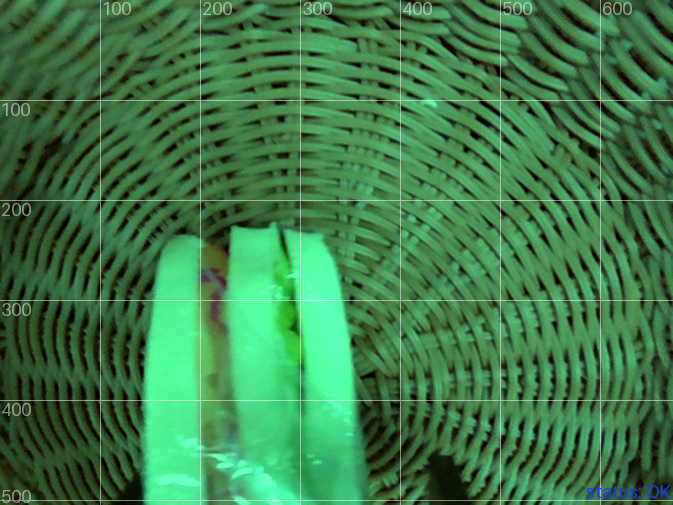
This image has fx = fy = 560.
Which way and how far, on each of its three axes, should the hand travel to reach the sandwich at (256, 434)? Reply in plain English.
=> Relative to the gripper's fingertips, the sandwich at (256, 434) is positioned 0.3 inches to the left, 1.1 inches up and 1.3 inches back.
